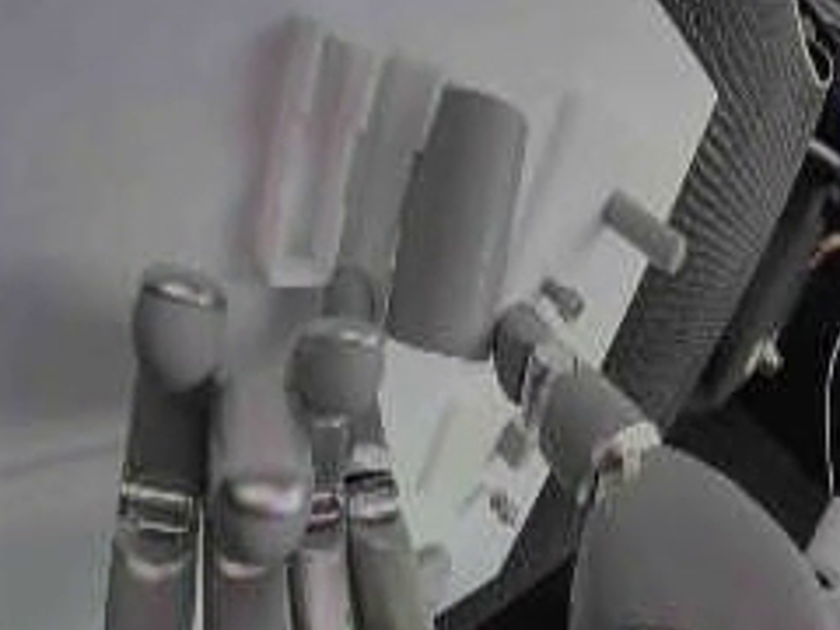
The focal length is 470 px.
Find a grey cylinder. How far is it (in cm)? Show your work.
Position in the image: (460, 201)
Edge pixels: (402, 212), (509, 230)
Size in pixels = √((509 − 402)² + (230 − 212)²) = 109 px
Physical size ≈ 3.0 cm
Depth = focal length × physical size ÷ size in pixels = 470 × 3.0 ÷ 109 = 12.9 cm
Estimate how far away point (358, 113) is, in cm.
11.3
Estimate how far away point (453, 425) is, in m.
0.23
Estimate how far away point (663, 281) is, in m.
0.35
